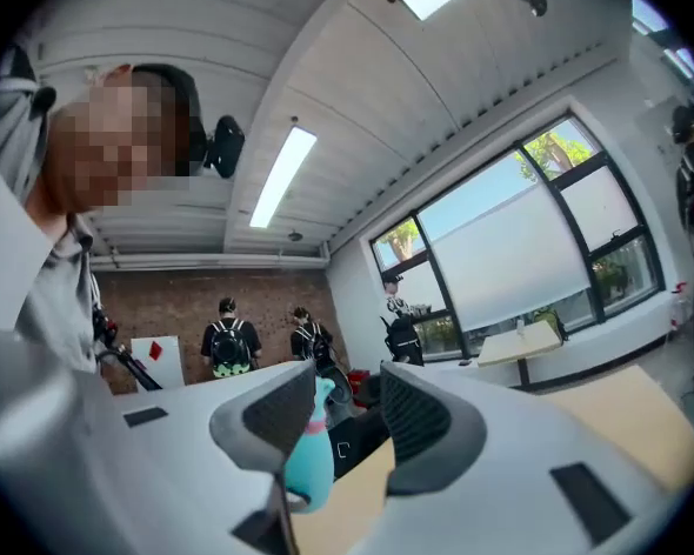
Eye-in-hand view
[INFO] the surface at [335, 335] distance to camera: 3.27 m
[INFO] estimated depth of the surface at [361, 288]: 2.98 m
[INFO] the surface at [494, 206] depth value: 1.71 m
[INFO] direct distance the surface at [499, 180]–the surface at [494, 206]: 0.34 m
